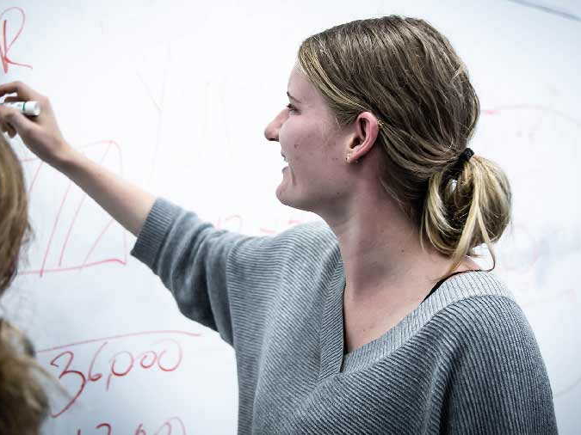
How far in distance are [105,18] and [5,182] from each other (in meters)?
0.40

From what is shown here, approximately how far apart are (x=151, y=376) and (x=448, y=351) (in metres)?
0.42

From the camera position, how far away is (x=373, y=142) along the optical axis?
0.64m

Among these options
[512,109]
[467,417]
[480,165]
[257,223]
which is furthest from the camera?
[512,109]

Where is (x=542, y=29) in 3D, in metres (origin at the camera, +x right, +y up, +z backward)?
(0.48, 0.36, -1.12)

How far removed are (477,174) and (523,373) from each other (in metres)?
0.23

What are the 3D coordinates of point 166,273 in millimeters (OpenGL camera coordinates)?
(-162, -74, -746)

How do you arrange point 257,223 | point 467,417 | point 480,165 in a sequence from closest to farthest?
point 467,417, point 480,165, point 257,223

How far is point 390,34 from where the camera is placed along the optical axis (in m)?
0.64

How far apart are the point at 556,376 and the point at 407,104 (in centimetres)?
81

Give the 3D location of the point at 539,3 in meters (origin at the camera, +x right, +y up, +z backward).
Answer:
(0.47, 0.40, -1.10)

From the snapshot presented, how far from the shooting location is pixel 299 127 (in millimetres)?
670

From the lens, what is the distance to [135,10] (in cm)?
76

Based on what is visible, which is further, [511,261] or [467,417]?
[511,261]

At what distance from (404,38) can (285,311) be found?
35 centimetres

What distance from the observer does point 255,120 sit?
2.84ft

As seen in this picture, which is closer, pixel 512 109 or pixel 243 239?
pixel 243 239

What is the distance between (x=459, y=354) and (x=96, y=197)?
0.46m

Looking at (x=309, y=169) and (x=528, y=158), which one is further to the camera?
(x=528, y=158)

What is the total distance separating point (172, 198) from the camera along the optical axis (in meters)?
0.81

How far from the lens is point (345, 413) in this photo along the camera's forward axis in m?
0.61

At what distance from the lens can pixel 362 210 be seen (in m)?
0.68

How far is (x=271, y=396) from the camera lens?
678 millimetres
